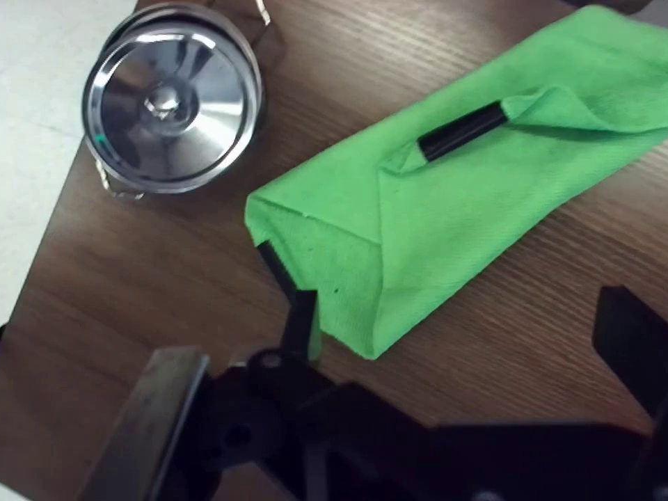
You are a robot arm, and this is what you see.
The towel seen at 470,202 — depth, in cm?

It's 28.0 cm away.

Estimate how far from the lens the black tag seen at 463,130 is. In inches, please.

Approximately 10.7 in.

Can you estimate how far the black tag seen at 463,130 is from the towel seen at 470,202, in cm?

3.9 cm or so.

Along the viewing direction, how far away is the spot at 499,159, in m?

The depth is 0.279 m.

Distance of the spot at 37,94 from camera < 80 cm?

No.

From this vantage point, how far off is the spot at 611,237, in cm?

It's 28.3 cm away.

